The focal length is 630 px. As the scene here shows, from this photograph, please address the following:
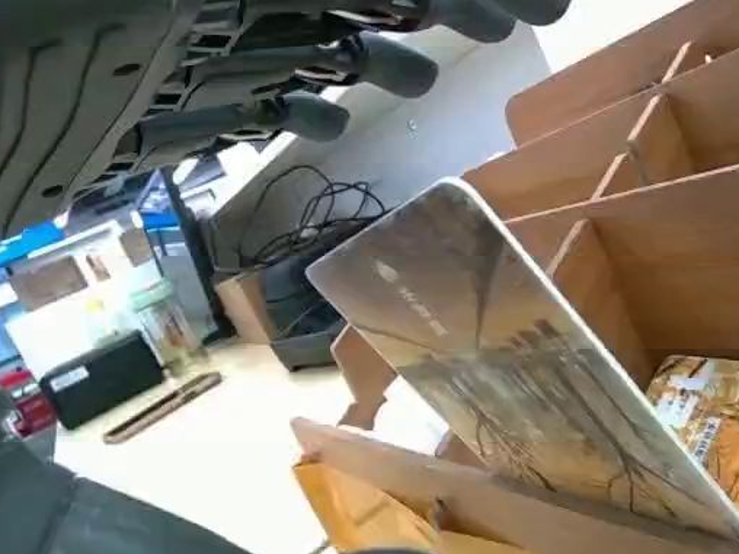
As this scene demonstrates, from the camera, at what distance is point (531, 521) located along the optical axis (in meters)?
0.100

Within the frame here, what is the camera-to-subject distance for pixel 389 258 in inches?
3.12

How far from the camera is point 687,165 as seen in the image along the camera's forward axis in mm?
176

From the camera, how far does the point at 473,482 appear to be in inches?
4.44

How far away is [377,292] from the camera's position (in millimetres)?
89

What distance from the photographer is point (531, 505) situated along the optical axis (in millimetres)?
97

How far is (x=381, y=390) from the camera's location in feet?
0.755

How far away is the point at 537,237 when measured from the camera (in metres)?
0.173

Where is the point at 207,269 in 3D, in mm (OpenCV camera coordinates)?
(-275, -11, 1112)

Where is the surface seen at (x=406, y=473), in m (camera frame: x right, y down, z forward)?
(0.008, 0.044, 0.139)

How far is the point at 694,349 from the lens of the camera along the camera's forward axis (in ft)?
0.473
